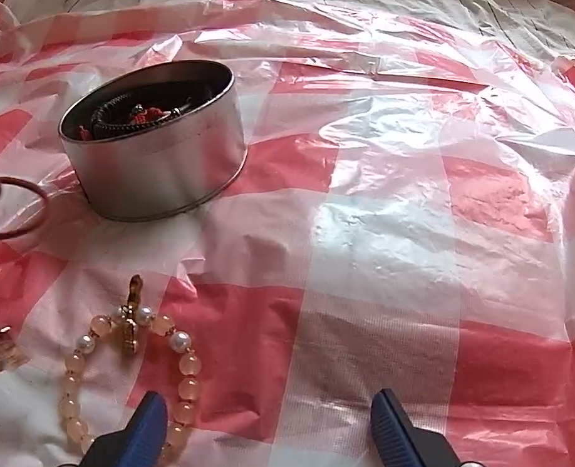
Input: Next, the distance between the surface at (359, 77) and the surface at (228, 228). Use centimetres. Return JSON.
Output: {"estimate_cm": 18}
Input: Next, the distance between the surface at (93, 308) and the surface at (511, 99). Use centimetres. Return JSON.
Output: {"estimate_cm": 31}
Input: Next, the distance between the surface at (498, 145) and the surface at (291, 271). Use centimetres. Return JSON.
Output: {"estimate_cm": 16}
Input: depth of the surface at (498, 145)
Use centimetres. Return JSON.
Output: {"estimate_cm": 21}
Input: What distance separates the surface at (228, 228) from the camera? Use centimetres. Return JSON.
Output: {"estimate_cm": 17}
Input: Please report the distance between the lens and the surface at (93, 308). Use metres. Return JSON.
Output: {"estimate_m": 0.14}
